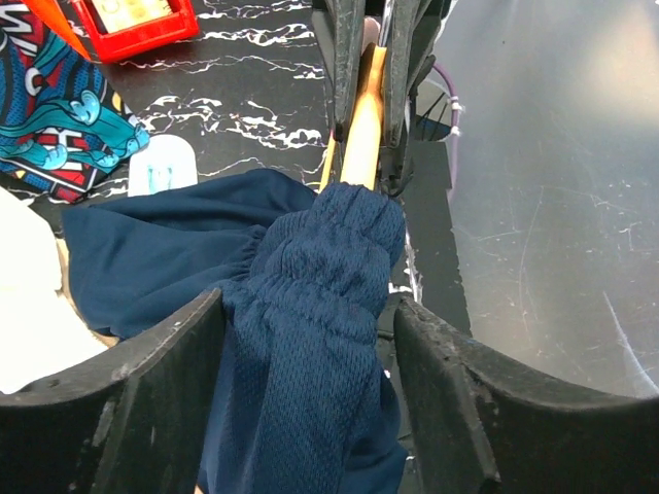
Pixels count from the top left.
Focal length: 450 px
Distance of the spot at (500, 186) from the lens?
It's 53.5 cm away.
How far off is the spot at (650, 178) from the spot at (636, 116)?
Looks like 9.3 cm.
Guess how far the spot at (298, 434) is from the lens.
It's 11.0 cm away.
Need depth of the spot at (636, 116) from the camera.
Approximately 59.8 cm.
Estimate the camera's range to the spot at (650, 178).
It's roughly 56.5 cm from the lens.
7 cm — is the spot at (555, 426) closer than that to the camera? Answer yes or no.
yes
